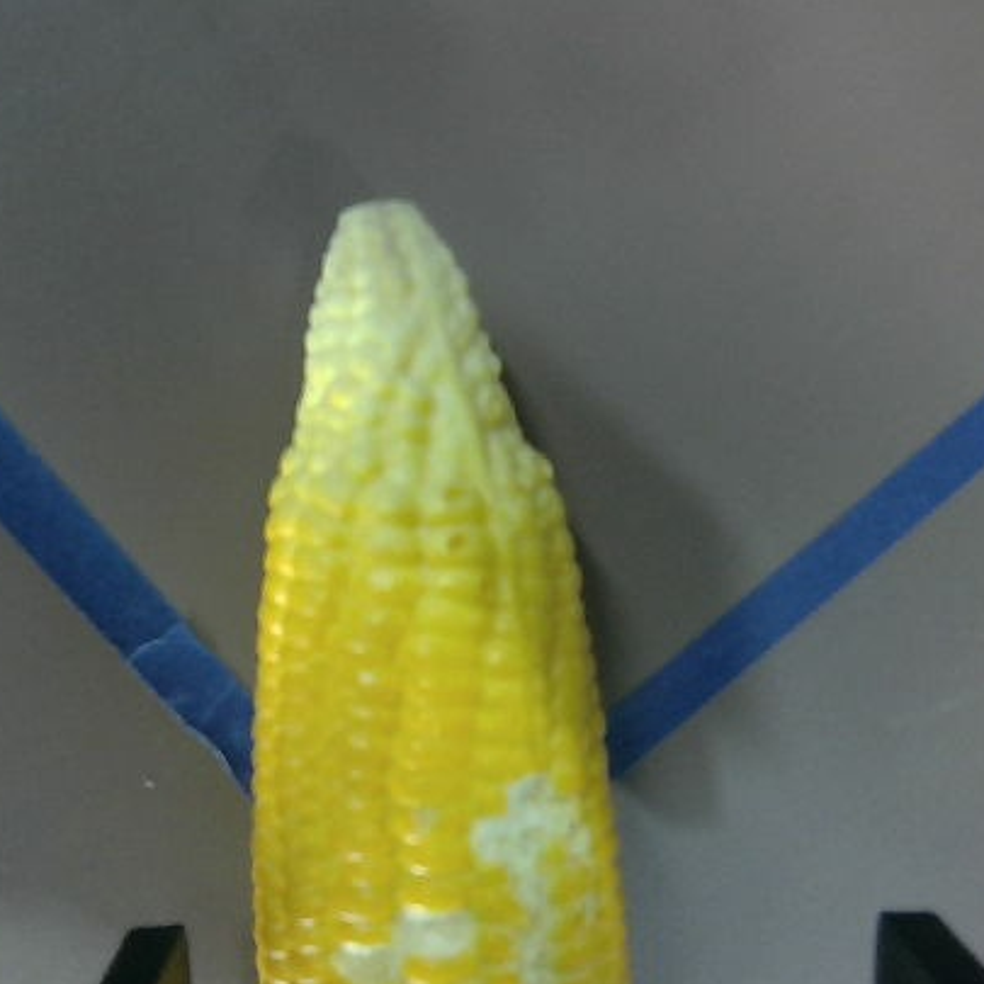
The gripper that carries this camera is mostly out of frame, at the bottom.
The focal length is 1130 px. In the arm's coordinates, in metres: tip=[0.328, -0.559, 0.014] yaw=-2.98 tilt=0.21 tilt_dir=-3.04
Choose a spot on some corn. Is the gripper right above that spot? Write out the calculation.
Corn: at (443, 968)
Going straight down, the gripper lands at: (524, 945)
Gap right in the picture: about -0.017 m
Gap up in the picture: about 0.014 m, after correcting for the viewing angle (in raw pixels, the point is below the landing spot)
Picture right, in the arm's axes = (cos(yaw), sin(yaw)) = (cos(-2.98), sin(-2.98)) = (-0.987, -0.161)
Picture up, in the arm's axes = (-sin(yaw), cos(yaw)) = (0.161, -0.987)
Move = gap right * picture right + gap up * picture up = -0.017 * (-0.987, -0.161) + 0.014 * (0.161, -0.987) = (0.019, -0.011) m
Target = tip + move = (0.328, -0.559) + (0.019, -0.011) = (0.347, -0.570) m
Length of the move = sqrt(0.019^2 + (-0.011)^2) = 0.022 m
Lined up (within 0.02 m)? 0.022 >= 0.02, so no
